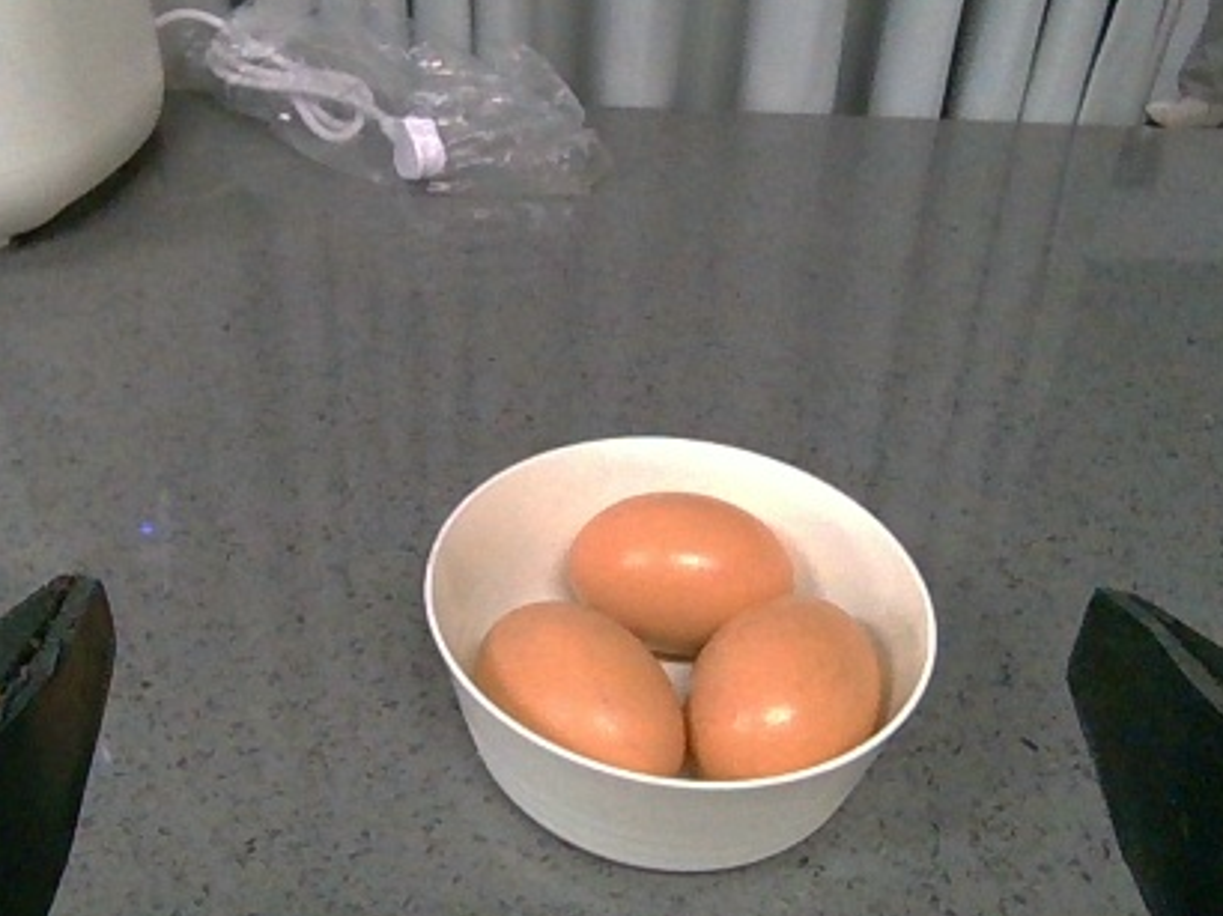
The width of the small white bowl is 11 cm.
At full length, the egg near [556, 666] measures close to 5 cm.
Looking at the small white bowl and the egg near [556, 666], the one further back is the small white bowl.
